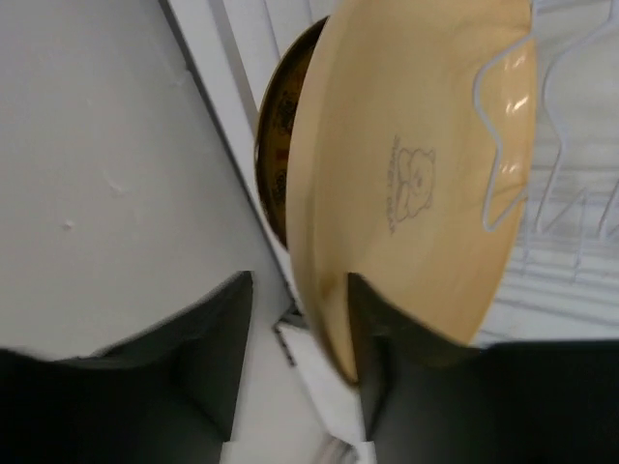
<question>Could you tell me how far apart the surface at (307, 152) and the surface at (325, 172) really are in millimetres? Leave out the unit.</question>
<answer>22</answer>
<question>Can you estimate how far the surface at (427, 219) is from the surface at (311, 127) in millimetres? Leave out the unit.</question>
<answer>108</answer>
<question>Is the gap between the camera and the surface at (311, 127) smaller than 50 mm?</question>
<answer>no</answer>
